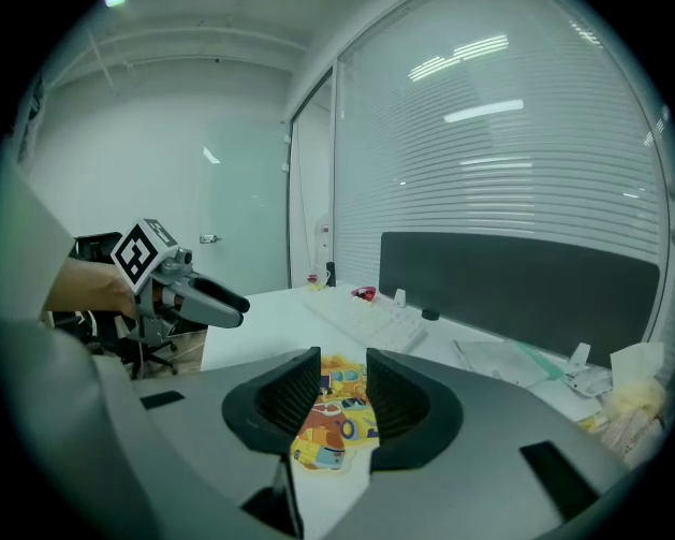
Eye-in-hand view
What's the range from the camera to pixel 305,221?
a) 3.65 m
b) 1.10 m
c) 6.65 m
d) 2.00 m
d) 2.00 m
dist pixel 312,330 to pixel 305,221?
a) 3.72 m
b) 0.88 m
c) 1.81 m
d) 7.66 m
c) 1.81 m
Say the depth of pixel 312,330.
a) 0.71 m
b) 1.27 m
c) 0.40 m
d) 2.26 m
c) 0.40 m
How far is it from pixel 420,355 over to pixel 408,276?
a) 0.28 m
b) 0.15 m
c) 0.08 m
d) 0.53 m
a) 0.28 m
depth from camera for pixel 408,276
a) 0.18 m
b) 0.30 m
c) 0.51 m
d) 0.11 m
c) 0.51 m
So how far away from us is pixel 280,152 in this picture?
a) 7.18 m
b) 2.50 m
c) 1.47 m
d) 4.23 m
c) 1.47 m
